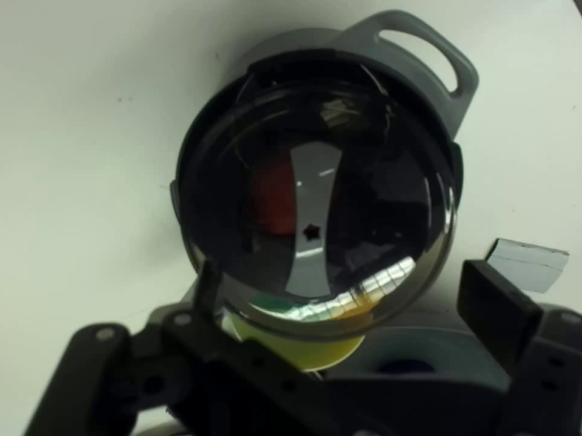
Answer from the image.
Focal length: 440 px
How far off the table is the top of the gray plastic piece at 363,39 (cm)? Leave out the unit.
8.6
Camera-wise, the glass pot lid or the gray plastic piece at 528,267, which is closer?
glass pot lid
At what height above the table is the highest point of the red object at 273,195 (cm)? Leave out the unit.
8.8
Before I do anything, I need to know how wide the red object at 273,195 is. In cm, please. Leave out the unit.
1.8
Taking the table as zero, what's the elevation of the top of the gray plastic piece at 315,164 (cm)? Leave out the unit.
8.9
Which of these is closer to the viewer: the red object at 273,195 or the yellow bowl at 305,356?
red object
